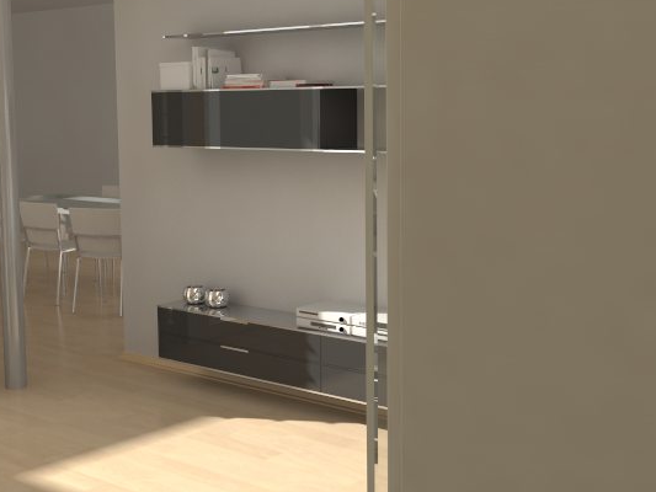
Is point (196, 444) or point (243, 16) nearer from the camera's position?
point (196, 444)

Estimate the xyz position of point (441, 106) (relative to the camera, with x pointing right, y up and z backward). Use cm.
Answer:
(4, 5, -37)

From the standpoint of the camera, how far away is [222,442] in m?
5.16

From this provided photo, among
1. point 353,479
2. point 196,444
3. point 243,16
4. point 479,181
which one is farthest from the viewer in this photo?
point 243,16

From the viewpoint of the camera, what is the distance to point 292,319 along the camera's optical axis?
5703 mm

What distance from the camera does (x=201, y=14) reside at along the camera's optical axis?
6.06 metres

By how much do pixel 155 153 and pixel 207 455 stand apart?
7.06ft

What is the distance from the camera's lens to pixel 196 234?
6.28 m

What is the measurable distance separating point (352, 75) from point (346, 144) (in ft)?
1.16

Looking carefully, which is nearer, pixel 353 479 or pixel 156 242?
pixel 353 479

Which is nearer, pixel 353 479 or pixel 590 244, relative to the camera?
pixel 590 244

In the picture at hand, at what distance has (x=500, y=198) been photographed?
0.36 m

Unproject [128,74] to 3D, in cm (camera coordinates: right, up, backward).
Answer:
(-120, 104, -650)

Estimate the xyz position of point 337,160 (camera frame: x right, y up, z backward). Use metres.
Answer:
(0.05, 0.44, -5.56)

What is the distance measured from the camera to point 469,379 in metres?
0.38

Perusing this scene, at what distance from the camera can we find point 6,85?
584 cm

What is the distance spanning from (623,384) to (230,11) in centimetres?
576

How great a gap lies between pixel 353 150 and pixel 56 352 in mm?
2866

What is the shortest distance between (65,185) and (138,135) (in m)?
6.92

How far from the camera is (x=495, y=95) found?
1.17 feet

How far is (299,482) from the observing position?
462cm

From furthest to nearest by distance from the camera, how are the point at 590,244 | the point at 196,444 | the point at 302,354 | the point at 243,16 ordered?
the point at 243,16 → the point at 302,354 → the point at 196,444 → the point at 590,244

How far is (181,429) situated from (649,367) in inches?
203
